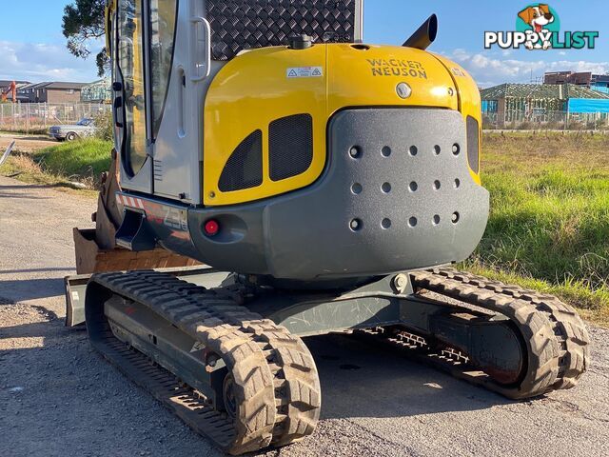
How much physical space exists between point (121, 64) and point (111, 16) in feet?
1.48

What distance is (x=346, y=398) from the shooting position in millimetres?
4902

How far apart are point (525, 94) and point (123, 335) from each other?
69737mm

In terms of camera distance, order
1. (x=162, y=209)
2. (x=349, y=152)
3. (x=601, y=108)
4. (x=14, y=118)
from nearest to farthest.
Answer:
(x=349, y=152) → (x=162, y=209) → (x=14, y=118) → (x=601, y=108)

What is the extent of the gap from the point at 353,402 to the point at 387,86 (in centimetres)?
201

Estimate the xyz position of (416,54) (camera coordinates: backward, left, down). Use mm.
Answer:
(-4406, -651, -1011)

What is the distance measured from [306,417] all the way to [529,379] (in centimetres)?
156

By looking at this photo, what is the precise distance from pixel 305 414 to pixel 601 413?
198 centimetres

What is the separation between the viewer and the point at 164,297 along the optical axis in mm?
4691

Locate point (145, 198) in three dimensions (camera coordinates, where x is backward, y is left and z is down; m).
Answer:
(-5.16, 1.09, -0.20)

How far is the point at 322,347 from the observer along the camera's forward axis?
19.6ft

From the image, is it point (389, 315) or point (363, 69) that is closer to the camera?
point (363, 69)

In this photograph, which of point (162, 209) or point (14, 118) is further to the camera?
point (14, 118)

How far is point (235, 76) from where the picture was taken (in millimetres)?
4238

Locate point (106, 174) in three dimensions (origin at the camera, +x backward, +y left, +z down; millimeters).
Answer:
(-7051, 1848, -501)

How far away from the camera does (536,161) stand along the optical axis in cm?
2241

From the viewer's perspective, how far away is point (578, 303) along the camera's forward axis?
23.8 feet

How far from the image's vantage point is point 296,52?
165 inches

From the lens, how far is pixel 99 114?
29.5 m

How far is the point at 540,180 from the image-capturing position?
13.4 m

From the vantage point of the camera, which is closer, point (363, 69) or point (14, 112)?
point (363, 69)

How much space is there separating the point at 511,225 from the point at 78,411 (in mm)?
6841

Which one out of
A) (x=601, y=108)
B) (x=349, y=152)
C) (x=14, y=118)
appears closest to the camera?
(x=349, y=152)
